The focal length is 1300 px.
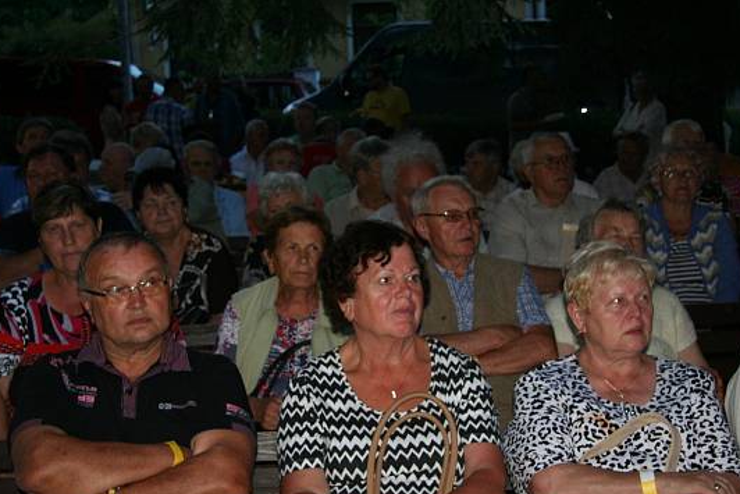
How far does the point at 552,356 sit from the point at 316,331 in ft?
3.17

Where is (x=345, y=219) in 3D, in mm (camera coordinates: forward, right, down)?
(9035, -170, -194)

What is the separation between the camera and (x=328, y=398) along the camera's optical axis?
13.9 ft

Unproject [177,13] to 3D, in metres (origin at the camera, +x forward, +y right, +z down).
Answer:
(7.04, -1.04, -1.27)

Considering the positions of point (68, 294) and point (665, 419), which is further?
point (68, 294)

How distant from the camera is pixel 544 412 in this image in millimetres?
4230

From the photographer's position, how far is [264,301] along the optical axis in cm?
559

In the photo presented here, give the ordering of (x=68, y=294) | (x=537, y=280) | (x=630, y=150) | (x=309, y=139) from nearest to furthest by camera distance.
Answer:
1. (x=68, y=294)
2. (x=537, y=280)
3. (x=630, y=150)
4. (x=309, y=139)

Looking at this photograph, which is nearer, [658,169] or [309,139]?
[658,169]

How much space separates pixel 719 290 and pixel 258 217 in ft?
9.17

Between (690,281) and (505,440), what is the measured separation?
294cm

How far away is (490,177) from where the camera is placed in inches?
377

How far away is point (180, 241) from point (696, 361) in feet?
9.82

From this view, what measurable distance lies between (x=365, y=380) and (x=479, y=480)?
1.70ft

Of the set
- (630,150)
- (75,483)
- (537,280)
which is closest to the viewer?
(75,483)

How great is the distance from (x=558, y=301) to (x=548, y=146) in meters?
2.58

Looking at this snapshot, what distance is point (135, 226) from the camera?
7.88m

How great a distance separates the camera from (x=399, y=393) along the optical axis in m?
4.30

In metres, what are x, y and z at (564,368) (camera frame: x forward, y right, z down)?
(4.42, 0.66, 0.41)

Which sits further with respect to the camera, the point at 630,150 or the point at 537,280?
the point at 630,150

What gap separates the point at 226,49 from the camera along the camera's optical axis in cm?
726

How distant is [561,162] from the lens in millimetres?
7687

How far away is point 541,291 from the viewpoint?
681 cm
